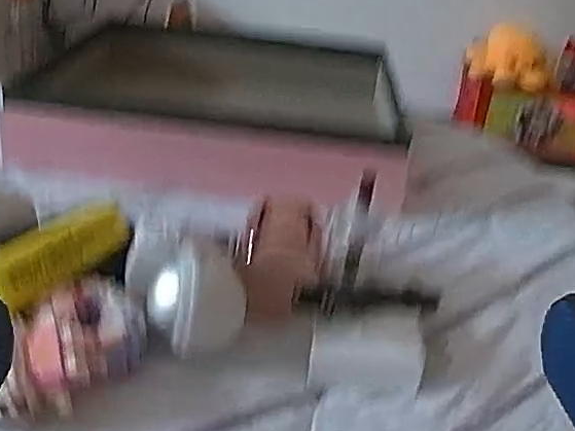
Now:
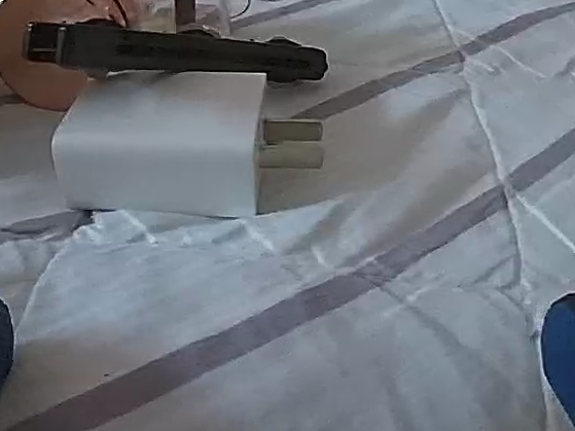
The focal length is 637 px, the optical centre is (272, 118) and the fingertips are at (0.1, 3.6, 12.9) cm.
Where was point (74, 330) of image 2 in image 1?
out of view
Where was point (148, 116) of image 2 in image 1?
[358, 339]
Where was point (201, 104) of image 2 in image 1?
[387, 332]
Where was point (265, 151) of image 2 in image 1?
[417, 358]
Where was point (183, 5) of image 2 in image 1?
[351, 257]
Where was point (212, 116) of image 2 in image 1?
[394, 340]
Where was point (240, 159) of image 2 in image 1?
[415, 367]
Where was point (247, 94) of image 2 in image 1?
[412, 328]
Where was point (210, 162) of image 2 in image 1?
[399, 368]
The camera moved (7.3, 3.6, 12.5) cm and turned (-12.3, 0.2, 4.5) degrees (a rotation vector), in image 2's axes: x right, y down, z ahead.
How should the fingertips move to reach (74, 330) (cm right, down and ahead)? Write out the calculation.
Match in image 1: out of view, so can't triangulate
Estimated depth ~ 11.6 cm
Right of the camera ~ -3.9 cm
Down from the camera ~ 4.2 cm
From the fingertips = (right, down, depth) - fingertips = (-3.9, 4.2, 11.6) - (0.1, 3.6, 12.9) = (-4.0, 0.6, -1.3) cm
Would the fingertips close on that exact spot? maybe
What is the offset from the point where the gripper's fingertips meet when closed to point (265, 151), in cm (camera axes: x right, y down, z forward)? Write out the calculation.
Match in image 1: (417, 358)
Lens distortion: too large to triangulate
Estimated depth ~ 16.3 cm
Right of the camera = (x - centre x) * depth / focal length = (265 - 272) * 16.3 / 637 = -0.2 cm
Down from the camera = (y - centre y) * depth / focal length = (151 - 118) * 16.3 / 637 = 0.8 cm
From the fingertips = (right, down, depth) - fingertips = (-0.2, 0.8, 16.3) - (0.1, 3.6, 12.9) = (-0.3, -2.8, 3.4) cm
Would the fingertips close on that exact spot? no
